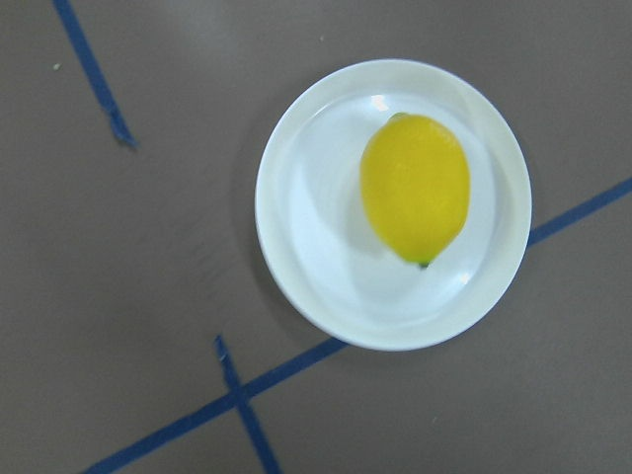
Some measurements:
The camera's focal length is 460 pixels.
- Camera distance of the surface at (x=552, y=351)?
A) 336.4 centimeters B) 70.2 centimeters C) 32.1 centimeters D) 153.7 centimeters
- C
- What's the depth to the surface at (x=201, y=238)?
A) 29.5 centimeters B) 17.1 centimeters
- A
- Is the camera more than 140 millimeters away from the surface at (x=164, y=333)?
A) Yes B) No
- A
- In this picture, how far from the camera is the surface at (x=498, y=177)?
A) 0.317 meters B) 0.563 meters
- A
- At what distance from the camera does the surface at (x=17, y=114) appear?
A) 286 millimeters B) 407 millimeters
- A
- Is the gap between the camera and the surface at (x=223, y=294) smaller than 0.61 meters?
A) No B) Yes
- B
